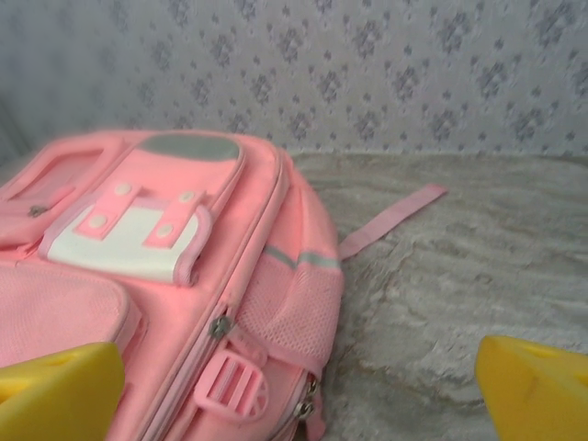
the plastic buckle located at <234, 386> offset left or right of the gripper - Left by 0.036 m
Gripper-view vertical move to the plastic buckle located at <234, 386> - Down
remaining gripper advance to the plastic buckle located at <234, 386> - 0.070 m
